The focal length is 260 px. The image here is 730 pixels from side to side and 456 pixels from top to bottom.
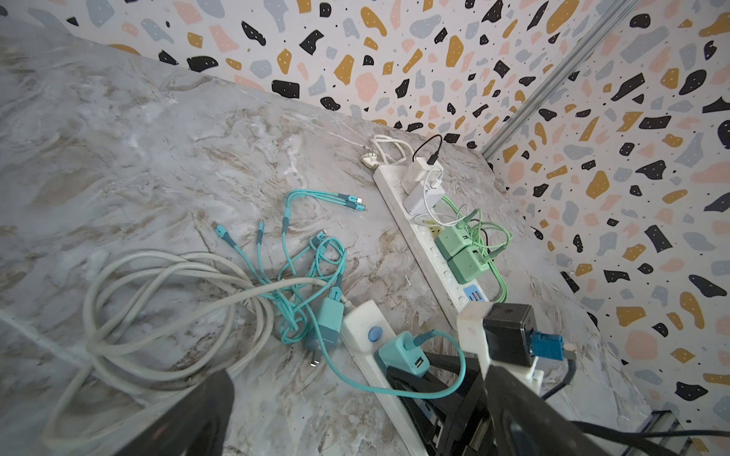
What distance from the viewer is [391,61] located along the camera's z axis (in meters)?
0.549

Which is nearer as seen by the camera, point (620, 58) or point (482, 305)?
point (482, 305)

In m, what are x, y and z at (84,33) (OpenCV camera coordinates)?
(-0.410, -0.284, 0.380)

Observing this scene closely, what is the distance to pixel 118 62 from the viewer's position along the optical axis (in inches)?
14.87

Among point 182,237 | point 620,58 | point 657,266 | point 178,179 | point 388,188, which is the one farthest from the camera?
point 620,58

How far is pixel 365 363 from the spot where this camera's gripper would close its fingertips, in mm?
203

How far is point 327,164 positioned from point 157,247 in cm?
28.1

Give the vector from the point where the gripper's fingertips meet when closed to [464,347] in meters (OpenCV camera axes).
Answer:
(0.077, 0.026, 0.094)

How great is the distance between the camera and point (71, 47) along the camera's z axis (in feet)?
1.166

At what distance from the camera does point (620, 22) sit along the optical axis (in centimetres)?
59.5

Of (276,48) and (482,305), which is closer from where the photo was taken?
(482,305)

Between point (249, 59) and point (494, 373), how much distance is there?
574 mm

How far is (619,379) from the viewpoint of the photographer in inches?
20.16

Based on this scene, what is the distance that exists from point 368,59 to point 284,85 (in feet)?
0.597

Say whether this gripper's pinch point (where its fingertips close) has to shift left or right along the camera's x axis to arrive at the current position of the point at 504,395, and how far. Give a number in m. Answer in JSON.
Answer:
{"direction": "right", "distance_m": 0.046}

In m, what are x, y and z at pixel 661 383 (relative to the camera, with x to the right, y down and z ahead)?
(0.650, 0.294, 0.549)

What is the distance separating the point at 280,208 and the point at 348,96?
0.351 metres

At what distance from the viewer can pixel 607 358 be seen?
532 mm

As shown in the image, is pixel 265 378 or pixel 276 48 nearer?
pixel 265 378

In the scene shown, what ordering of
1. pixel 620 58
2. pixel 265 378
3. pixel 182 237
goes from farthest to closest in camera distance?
pixel 620 58
pixel 182 237
pixel 265 378

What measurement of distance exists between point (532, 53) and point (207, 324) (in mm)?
847

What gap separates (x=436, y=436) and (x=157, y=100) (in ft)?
1.720

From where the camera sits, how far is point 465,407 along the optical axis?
201 millimetres

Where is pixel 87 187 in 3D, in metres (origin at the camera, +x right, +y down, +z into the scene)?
(-0.291, -0.050, 0.272)

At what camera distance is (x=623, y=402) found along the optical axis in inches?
18.84

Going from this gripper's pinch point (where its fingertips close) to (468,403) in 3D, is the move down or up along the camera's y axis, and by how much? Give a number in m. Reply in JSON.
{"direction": "down", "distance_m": 0.074}

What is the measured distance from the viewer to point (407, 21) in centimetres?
49.5
